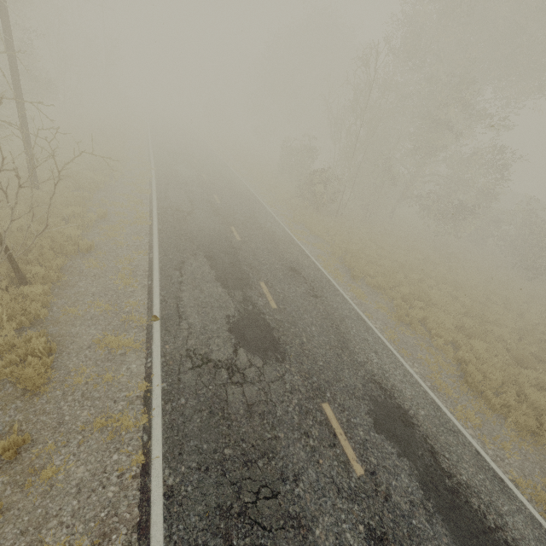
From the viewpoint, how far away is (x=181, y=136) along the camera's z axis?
34.6 metres

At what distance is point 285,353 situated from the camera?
7484 mm

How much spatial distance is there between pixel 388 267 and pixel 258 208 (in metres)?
8.89

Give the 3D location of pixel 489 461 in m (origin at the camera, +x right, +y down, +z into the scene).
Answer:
(5.10, 4.46, 6.44)

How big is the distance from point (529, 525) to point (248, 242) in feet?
38.5

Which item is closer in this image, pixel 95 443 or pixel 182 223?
pixel 95 443

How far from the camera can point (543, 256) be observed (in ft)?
66.2

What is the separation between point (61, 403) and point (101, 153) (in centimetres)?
1801

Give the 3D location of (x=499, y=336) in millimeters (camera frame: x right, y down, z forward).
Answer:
(10099, 2834, 12172)

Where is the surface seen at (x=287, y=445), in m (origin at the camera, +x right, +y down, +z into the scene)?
(0.30, 3.42, 5.40)

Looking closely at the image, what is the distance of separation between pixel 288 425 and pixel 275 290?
5.00m

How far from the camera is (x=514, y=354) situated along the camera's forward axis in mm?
11023

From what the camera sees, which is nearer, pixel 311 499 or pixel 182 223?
pixel 311 499

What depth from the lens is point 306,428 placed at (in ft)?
19.0

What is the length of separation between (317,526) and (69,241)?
33.9 ft

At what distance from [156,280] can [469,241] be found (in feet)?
96.9

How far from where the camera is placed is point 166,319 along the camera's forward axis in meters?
7.55

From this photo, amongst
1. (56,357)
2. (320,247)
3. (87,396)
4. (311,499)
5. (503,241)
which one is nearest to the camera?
(311,499)

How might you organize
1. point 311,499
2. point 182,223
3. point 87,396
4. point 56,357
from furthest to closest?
point 182,223
point 56,357
point 87,396
point 311,499

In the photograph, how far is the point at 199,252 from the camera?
36.2 ft

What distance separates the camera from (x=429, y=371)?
351 inches

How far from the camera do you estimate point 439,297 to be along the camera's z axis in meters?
13.4

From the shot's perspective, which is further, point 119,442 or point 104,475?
point 119,442
